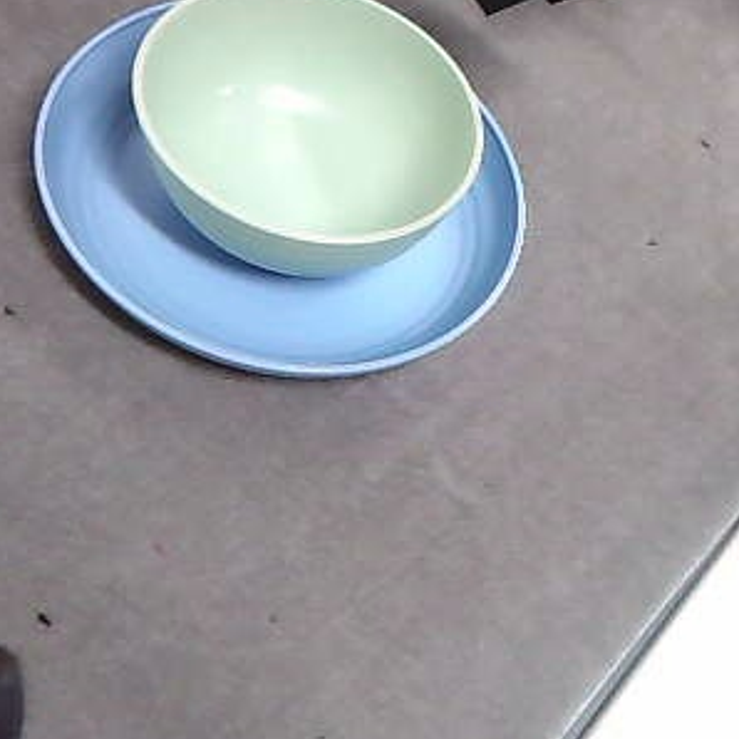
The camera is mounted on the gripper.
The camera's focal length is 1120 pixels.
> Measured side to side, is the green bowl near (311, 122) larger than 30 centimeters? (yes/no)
no
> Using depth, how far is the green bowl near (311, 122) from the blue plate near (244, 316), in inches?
4.4 inches
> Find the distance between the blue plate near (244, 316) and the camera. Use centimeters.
44.2 centimeters
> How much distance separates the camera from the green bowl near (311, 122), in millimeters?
505 millimeters
